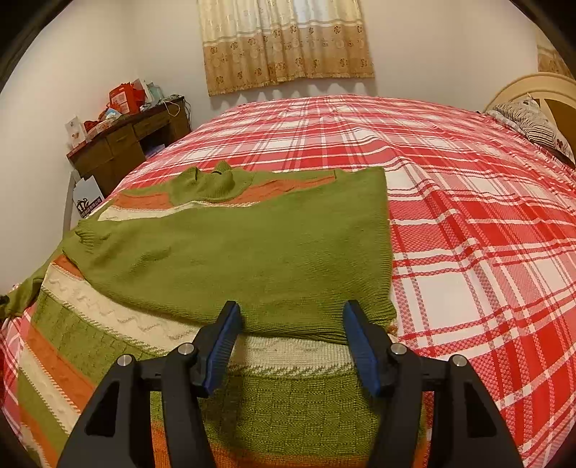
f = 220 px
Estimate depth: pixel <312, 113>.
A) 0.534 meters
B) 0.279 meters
A)
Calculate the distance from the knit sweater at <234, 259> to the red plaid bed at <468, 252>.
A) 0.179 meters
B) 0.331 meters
A)
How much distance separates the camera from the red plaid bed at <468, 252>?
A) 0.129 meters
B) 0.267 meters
A)
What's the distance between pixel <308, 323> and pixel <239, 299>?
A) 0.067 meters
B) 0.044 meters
B)
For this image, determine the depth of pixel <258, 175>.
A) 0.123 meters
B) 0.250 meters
B)
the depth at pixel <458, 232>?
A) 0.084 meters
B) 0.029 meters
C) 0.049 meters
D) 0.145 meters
D)
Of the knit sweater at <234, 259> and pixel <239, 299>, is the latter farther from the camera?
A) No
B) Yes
A)
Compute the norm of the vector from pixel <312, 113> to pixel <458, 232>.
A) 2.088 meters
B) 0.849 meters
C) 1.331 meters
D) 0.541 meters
D)
